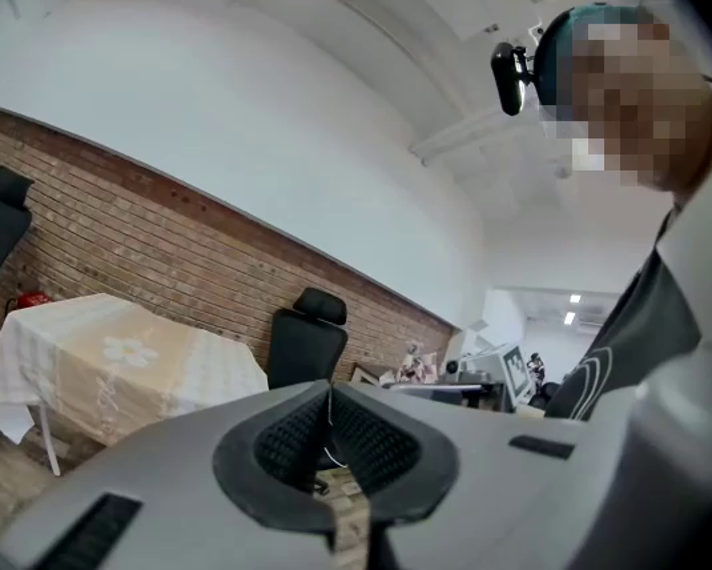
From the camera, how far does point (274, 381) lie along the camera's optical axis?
1.096 meters

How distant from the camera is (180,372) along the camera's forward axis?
1.457ft

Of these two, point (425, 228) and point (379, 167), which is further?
point (425, 228)

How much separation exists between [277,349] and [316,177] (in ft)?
3.731

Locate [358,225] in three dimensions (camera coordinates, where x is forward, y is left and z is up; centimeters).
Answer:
(144.9, -2.4, 43.5)

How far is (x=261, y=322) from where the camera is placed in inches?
46.97

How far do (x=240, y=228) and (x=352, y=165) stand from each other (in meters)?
0.924

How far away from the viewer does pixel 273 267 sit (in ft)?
4.010

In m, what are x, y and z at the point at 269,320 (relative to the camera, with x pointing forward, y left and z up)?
(1.227, 0.561, -0.234)

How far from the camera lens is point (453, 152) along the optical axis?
1705mm

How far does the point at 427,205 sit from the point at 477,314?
1.705 meters

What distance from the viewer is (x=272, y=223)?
1069 millimetres

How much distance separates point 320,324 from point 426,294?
120.4cm

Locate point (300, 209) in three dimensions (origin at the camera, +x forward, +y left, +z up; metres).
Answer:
(1.165, 0.338, 0.468)

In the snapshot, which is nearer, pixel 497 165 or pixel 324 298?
pixel 324 298

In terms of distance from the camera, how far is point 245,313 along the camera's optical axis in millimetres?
1128

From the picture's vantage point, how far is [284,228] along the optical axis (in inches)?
43.92

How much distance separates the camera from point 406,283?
1.825 metres

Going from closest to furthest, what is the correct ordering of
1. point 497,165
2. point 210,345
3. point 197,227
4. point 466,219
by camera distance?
point 210,345 → point 197,227 → point 497,165 → point 466,219

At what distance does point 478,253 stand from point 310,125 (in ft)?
9.290

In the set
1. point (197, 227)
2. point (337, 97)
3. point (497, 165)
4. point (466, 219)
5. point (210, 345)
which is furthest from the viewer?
point (466, 219)

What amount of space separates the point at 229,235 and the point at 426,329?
7.304 feet

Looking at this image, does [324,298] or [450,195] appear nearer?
[324,298]
